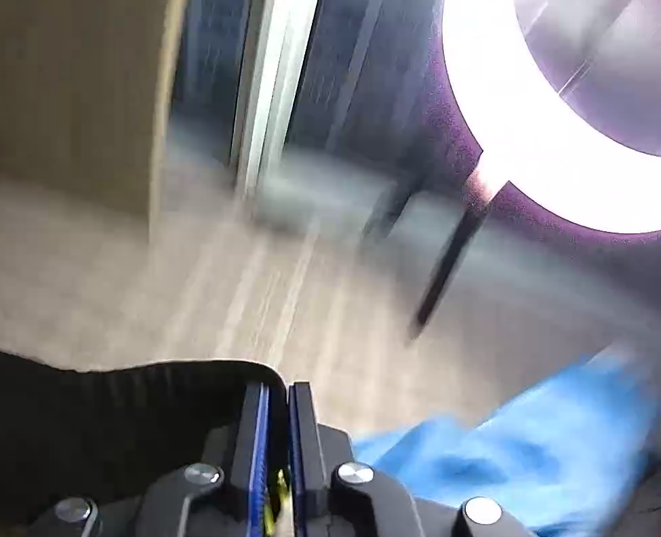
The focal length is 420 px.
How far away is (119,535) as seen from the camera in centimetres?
5.8

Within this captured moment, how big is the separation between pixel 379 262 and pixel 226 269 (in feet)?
0.585

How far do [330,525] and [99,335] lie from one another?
1.160 feet

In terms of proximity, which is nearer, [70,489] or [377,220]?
[70,489]

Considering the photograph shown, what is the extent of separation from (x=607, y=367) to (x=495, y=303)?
0.175m

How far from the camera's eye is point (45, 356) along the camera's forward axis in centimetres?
31.7

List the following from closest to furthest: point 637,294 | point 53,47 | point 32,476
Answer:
point 32,476
point 53,47
point 637,294

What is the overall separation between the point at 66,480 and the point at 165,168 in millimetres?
421

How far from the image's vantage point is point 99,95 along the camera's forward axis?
13.23 inches

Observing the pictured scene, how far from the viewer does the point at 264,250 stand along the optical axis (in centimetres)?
46.1

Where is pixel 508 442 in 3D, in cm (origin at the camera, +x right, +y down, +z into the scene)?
(15.9, 14.7, 31.9)

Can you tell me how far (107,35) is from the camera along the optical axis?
29.8cm

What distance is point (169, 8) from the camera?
0.284 m

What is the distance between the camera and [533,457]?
0.999 feet

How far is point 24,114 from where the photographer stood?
0.349m

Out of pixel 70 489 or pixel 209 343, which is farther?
pixel 209 343

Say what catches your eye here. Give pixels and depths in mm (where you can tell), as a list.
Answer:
- bright ring light [623, 56]
- blue cloth [514, 463]: 303 mm

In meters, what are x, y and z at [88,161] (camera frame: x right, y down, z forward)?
(-0.254, -0.118, 0.382)
